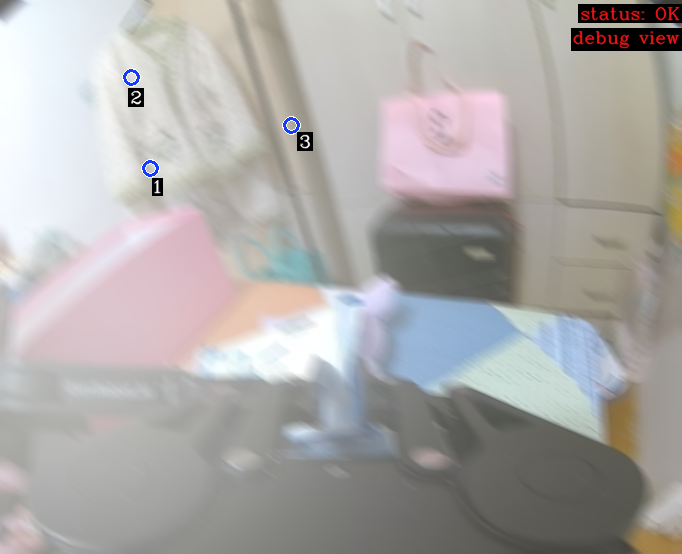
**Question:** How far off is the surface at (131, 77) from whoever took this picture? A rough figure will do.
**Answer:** Around 66 cm

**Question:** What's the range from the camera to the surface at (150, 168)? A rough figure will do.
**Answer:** Around 81 cm

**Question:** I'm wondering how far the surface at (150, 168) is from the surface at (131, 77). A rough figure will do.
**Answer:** Around 33 cm

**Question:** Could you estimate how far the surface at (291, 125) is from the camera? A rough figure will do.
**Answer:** Around 103 cm

